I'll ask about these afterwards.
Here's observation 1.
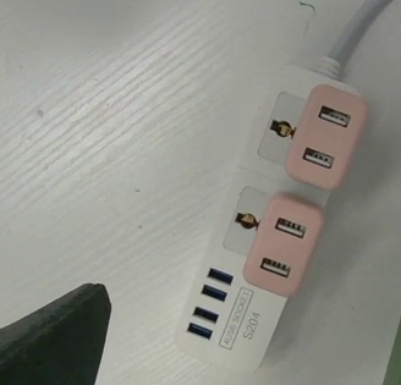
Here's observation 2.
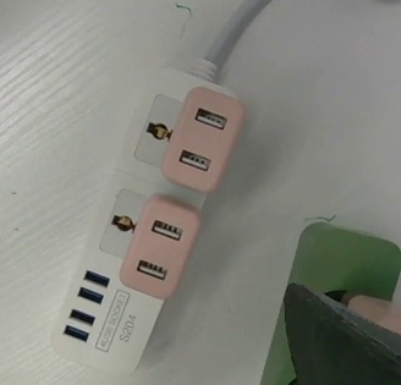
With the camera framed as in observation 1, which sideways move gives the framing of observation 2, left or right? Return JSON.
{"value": "right"}
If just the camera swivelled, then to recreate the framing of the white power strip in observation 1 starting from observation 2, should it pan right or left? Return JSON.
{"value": "left"}
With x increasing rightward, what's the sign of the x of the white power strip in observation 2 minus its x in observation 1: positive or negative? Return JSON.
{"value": "negative"}
